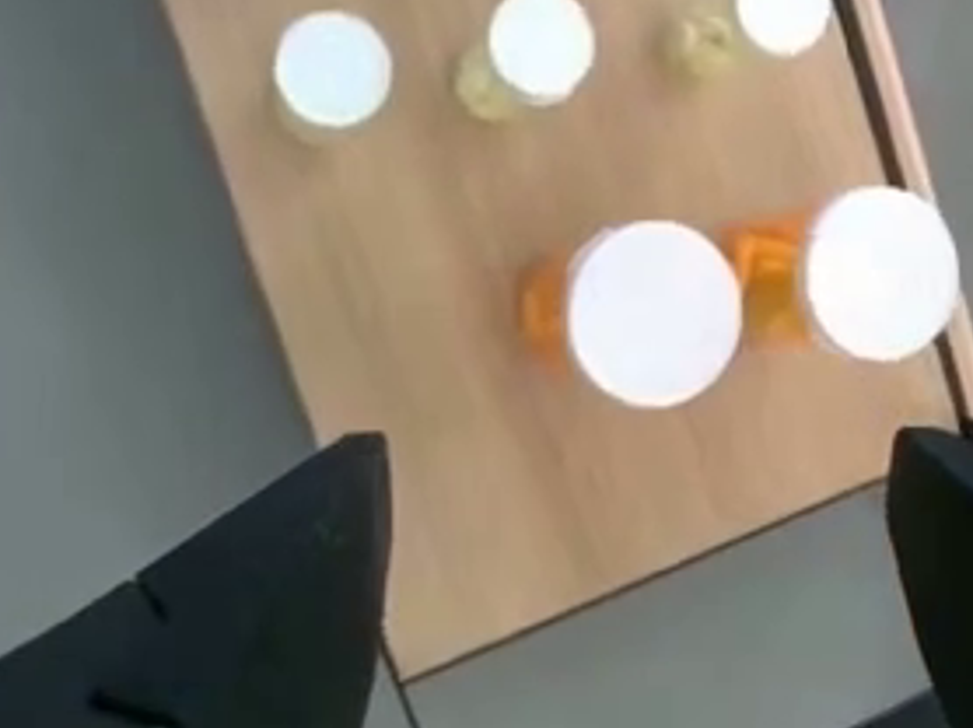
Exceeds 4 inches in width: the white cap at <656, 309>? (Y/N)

N

